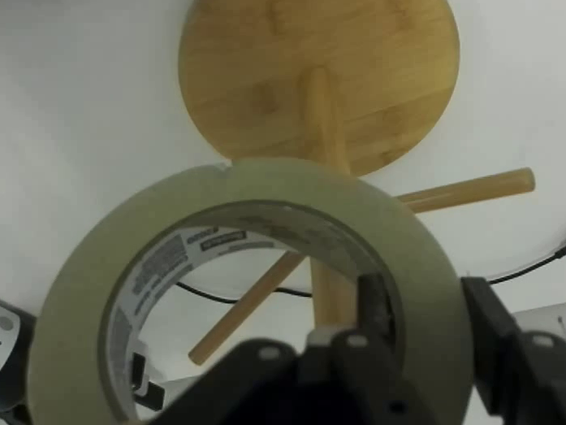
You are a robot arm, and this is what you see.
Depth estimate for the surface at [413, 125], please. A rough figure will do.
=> 37 centimeters
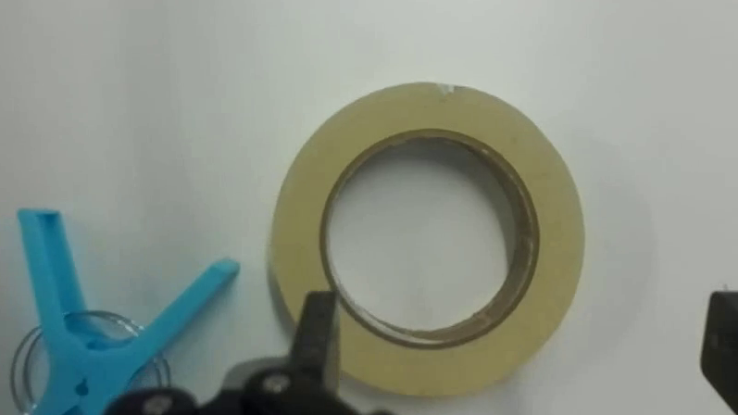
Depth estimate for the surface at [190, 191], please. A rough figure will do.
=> 27 centimeters
